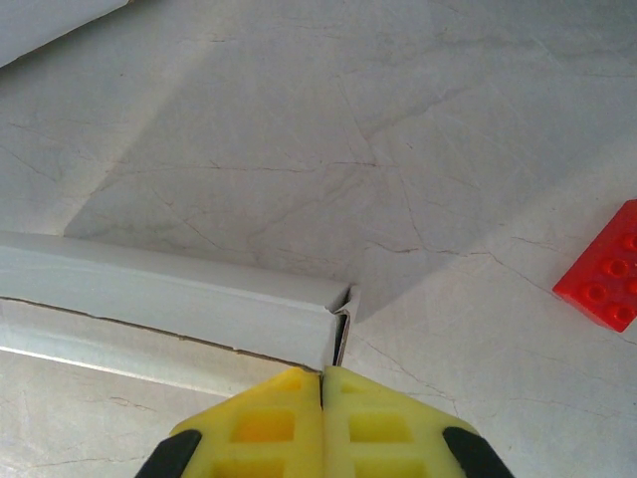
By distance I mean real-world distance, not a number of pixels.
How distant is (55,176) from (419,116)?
240mm

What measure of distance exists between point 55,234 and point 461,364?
27.1 cm

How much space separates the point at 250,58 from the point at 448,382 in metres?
0.23

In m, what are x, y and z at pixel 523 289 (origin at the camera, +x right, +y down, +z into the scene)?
(0.117, 0.027, 0.218)

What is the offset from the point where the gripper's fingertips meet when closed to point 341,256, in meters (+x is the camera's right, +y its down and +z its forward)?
(0.015, -0.026, 0.140)

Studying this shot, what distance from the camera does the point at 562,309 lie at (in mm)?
215

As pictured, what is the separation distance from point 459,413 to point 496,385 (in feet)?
0.09

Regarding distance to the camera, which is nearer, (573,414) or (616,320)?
(616,320)

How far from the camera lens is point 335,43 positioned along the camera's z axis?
235 millimetres

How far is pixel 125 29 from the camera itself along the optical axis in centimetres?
25.4

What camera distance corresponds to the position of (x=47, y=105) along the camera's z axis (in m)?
0.26

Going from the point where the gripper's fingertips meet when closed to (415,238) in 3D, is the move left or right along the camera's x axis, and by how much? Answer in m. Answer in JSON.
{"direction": "right", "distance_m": 0.057}

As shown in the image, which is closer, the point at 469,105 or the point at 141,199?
the point at 469,105

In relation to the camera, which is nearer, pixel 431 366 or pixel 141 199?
pixel 431 366

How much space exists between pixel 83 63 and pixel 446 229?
0.847ft

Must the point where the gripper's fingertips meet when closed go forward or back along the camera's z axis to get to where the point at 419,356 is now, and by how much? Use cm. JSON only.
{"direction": "forward", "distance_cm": 13.3}

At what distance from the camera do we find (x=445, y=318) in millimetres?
224

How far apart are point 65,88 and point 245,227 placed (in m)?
0.16

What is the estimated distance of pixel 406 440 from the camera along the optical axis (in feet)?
0.22

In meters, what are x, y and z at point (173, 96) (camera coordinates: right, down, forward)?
(-0.090, -0.092, 0.249)

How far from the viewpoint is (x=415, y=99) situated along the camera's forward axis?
0.23 meters

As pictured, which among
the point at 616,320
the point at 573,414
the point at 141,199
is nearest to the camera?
the point at 616,320

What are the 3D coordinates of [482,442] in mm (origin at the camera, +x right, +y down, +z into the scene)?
(26, 31, 60)

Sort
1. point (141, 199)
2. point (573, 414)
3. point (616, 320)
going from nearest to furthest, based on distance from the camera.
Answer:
1. point (616, 320)
2. point (573, 414)
3. point (141, 199)

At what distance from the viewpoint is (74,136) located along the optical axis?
259mm

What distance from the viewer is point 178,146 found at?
24.8 cm

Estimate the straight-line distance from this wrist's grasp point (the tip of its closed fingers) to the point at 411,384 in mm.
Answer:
152
